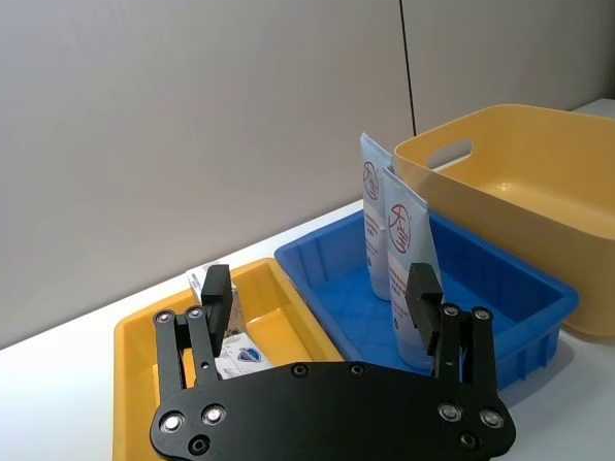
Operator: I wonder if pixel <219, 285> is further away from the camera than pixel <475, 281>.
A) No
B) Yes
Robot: A
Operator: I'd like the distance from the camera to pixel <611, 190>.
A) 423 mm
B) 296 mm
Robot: A
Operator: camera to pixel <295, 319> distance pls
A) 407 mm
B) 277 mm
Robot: A
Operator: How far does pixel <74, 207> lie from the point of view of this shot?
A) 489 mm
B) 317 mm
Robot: A
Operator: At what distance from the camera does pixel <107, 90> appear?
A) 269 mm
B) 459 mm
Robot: B
